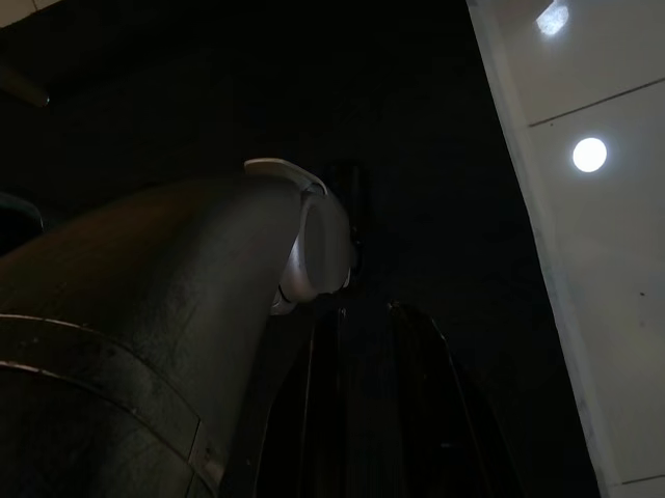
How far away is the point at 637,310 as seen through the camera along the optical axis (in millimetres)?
576

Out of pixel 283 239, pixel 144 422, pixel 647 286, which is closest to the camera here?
pixel 144 422

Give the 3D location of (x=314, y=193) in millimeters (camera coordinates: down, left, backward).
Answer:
(-32, 12, -274)

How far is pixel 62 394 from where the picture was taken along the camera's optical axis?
0.245 feet

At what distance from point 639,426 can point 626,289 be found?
0.626 ft

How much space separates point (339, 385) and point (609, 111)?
2.121ft

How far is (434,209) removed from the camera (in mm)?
601

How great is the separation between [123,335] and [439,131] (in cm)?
56.8

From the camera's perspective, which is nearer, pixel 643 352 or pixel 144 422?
pixel 144 422

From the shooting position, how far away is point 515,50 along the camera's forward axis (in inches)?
22.81

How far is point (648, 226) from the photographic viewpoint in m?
0.57

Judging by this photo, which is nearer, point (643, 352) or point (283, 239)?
point (283, 239)

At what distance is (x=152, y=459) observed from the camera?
7.8cm

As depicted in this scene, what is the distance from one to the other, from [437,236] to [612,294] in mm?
251

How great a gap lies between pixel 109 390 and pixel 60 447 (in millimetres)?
12

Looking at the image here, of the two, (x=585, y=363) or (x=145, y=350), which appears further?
(x=585, y=363)

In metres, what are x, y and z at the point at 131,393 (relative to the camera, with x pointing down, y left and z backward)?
(0.029, 0.039, -0.081)

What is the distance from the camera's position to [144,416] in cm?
8.0

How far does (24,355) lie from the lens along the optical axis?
0.262ft

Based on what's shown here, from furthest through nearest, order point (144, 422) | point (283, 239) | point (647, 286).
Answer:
point (647, 286), point (283, 239), point (144, 422)

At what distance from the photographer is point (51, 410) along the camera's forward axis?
0.07 metres

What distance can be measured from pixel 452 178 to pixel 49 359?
57.4 centimetres

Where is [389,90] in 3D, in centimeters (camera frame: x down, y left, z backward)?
(-21.7, -8.1, -60.0)
